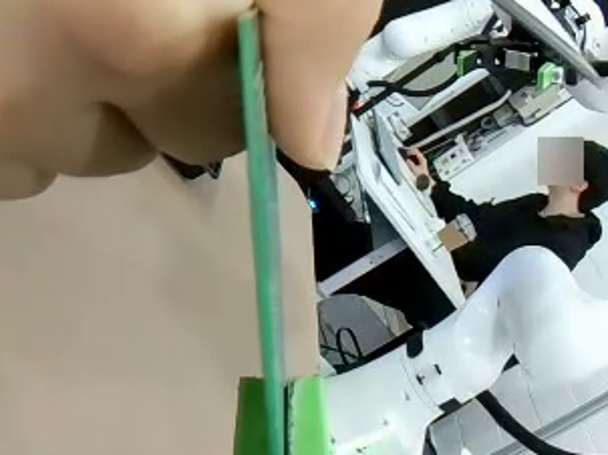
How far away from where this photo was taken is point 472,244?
255.4cm

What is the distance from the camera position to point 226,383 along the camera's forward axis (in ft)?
1.831

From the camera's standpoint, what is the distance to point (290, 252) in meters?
0.838

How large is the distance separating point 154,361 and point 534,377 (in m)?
0.535

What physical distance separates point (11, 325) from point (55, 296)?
2.00 inches

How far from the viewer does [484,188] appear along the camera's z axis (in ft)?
14.461

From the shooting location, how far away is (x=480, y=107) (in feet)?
16.234

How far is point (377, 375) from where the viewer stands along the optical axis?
964 mm

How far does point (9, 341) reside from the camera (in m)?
0.382

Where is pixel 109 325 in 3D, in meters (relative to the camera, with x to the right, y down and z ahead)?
(-0.129, 0.065, 0.472)

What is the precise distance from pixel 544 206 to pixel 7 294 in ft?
7.963

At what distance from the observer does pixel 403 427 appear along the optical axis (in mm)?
953

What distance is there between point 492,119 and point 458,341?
4262 mm

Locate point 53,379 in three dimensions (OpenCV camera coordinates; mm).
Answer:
(-143, 87, 395)

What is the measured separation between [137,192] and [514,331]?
51.9 cm

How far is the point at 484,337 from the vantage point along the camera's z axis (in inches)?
36.37

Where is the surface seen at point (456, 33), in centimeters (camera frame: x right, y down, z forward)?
(39.8, -50.7, 183.6)
